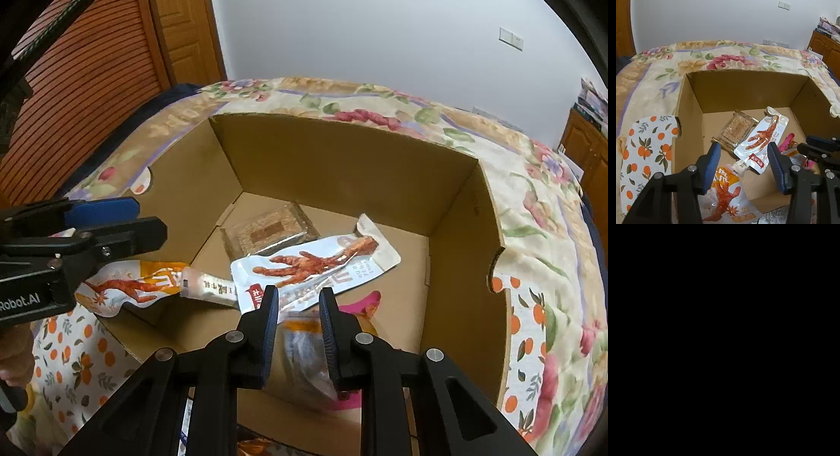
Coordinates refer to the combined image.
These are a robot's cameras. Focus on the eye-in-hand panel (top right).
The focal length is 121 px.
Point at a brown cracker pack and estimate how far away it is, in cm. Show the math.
Location: (737, 126)
Endpoints: (727, 122), (745, 138)
Size in the image = √((745 − 727)² + (138 − 122)²) = 24 px
Physical size ≈ 5.5 cm
Depth = focal length × physical size / size in the image = 121 × 5.5 / 24 = 27.7 cm
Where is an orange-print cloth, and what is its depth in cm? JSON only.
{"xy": [645, 152], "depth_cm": 20.6}
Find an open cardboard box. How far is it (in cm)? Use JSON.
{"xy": [745, 89], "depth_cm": 27.8}
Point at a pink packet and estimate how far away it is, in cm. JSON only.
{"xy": [788, 138], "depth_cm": 28.4}
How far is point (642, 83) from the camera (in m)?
0.350
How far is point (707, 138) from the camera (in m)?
0.265
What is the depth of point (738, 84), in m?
0.261
